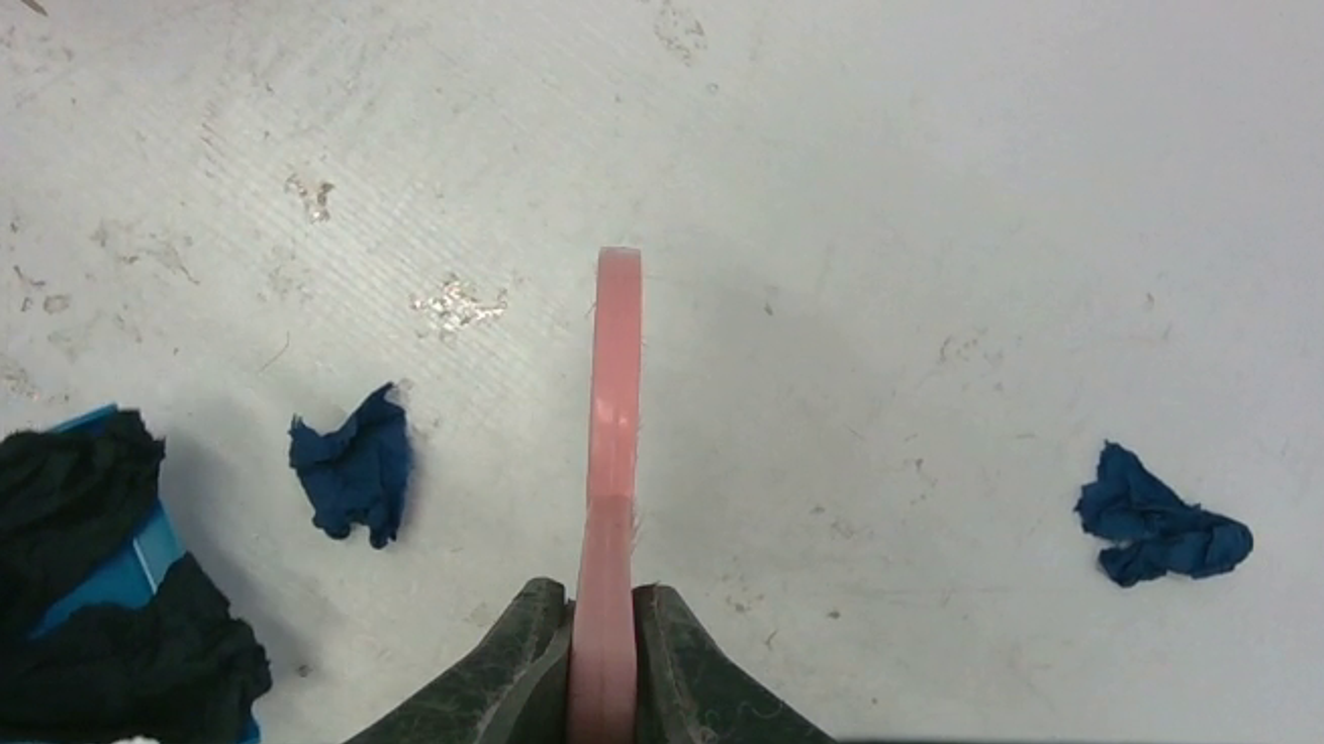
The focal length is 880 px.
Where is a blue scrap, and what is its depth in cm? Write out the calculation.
Location: (1173, 536)
Opposite edges: (1082, 490), (1213, 575)
Size in pixels = √((1213 - 1082)² + (575 - 490)²) = 156 px
Actual size ≈ 6.6 cm
Depth = focal length · actual size / size in pixels = 880 · 6.6 / 156 = 37.2 cm
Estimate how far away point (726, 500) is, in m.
0.37
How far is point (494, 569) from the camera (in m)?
0.36
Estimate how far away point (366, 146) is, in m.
0.34
